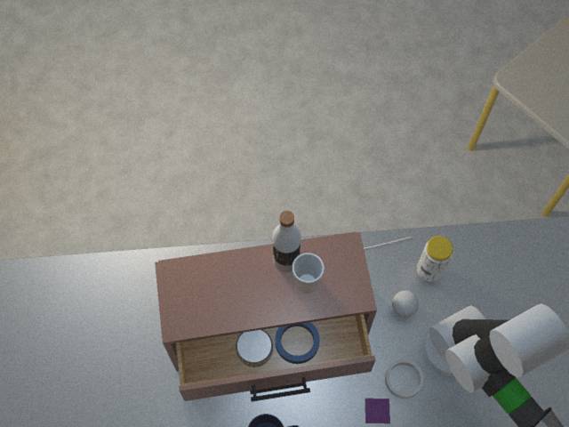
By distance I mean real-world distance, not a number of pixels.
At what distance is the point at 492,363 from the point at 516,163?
5.395 ft

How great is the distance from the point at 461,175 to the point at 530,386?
1256mm

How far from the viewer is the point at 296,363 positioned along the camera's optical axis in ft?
5.949

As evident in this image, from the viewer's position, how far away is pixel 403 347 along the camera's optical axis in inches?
77.88

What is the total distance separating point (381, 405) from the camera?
1.914 metres

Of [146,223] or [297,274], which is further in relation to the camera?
[146,223]

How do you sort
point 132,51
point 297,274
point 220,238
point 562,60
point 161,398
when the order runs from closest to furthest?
point 297,274
point 161,398
point 562,60
point 220,238
point 132,51

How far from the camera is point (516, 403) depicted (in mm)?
1620

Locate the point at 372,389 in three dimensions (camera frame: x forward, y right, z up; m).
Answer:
(1.933, 0.214, -0.429)

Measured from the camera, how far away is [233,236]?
294.3 cm

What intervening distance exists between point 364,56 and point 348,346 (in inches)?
69.00

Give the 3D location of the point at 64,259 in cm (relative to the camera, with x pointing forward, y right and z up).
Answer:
(207.6, -57.7, -12.0)

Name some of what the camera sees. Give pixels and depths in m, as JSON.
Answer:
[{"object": "bottle", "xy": [285, 242], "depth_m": 1.652}]

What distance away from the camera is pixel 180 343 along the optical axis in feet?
5.787

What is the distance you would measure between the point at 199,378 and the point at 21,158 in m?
1.631

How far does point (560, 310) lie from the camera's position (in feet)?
6.627

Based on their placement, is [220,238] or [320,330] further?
[220,238]

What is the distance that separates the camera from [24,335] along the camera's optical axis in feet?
6.523
